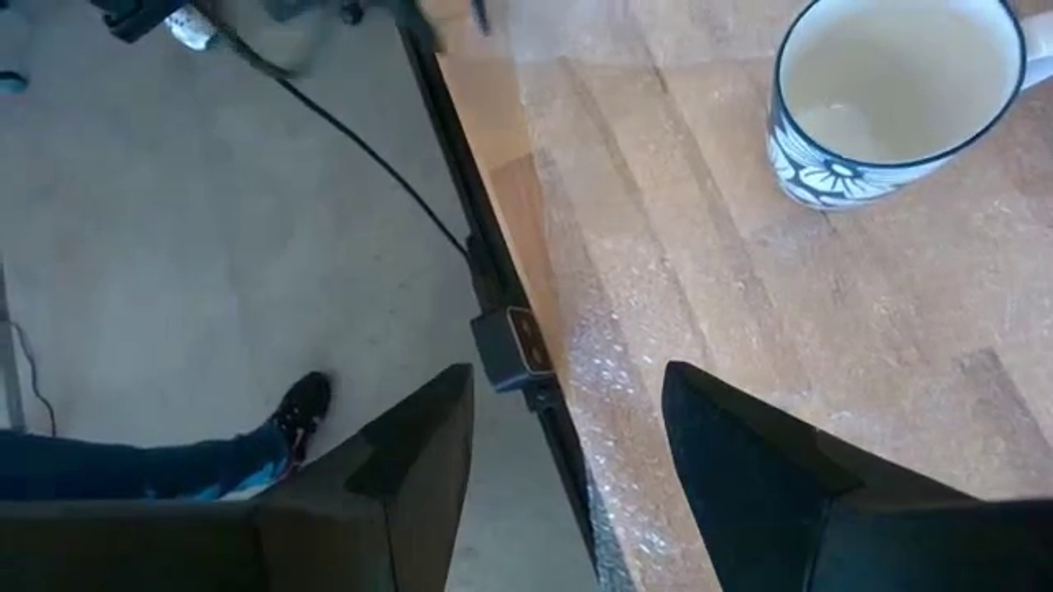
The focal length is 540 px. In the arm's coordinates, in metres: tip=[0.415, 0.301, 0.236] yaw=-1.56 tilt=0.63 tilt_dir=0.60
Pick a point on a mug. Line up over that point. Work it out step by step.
Mug: at (905, 73)
Where the gripper would land: (684, 384)
Gap right in the image ≈ 0.107 m
Gap up in the image ≈ 0.138 m
Image right, in the arm's axes = (cos(yaw), sin(yaw)) = (cos(-1.56), sin(-1.56)) = (0.011, -1.000)
Image up, in the arm's axes = (-sin(yaw), cos(yaw)) = (1.000, 0.011)
Move = gap right × image right + gap up × image up = 0.107 × (0.011, -1.000) + 0.138 × (1.000, 0.011) = (0.139, -0.105) m
New position = tip + move = (0.415, 0.301) + (0.139, -0.105) = (0.554, 0.196) m
Length of the move = √(0.139² + (-0.105)²) = 0.174 m
Lined up to begin with (within 0.02 m)? 0.174 ≥ 0.02, so no
